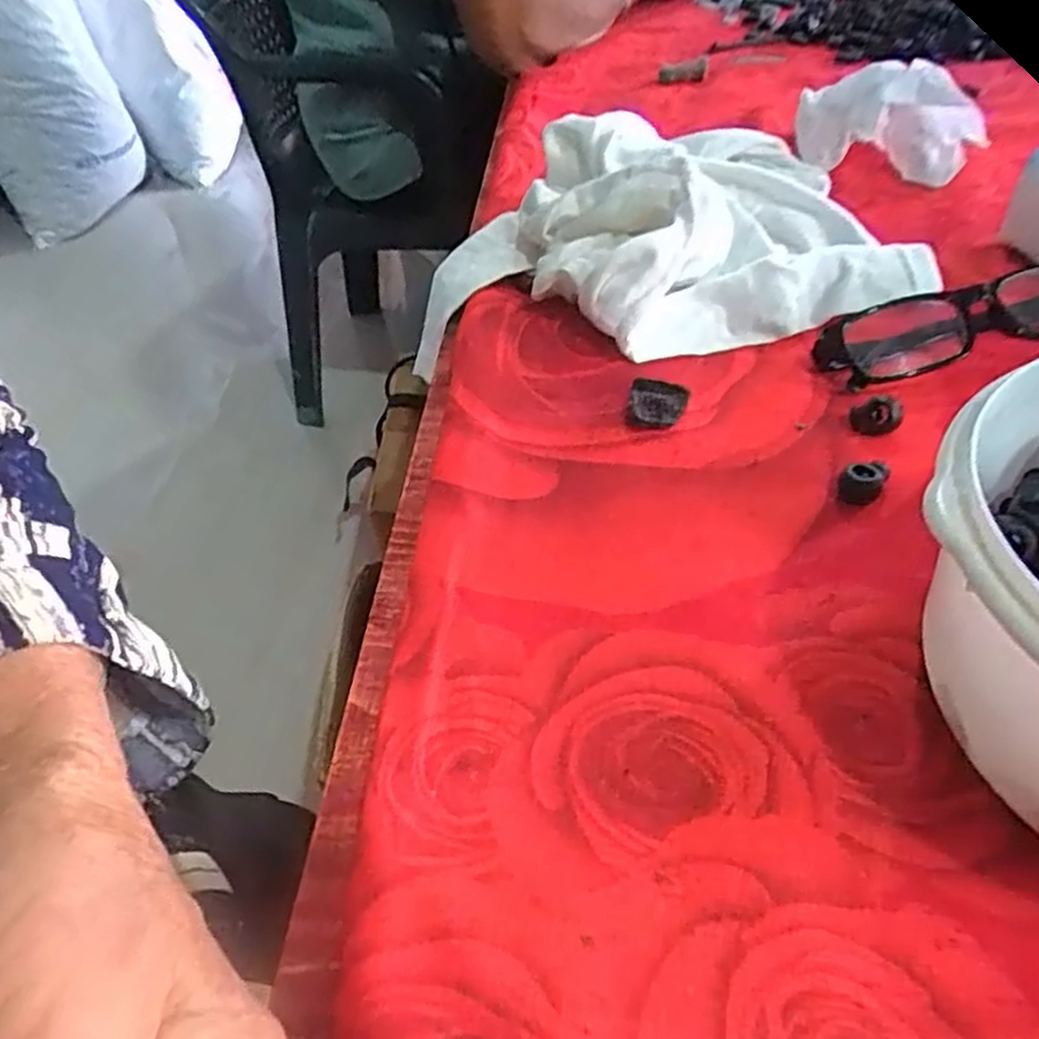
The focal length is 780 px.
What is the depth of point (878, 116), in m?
0.48
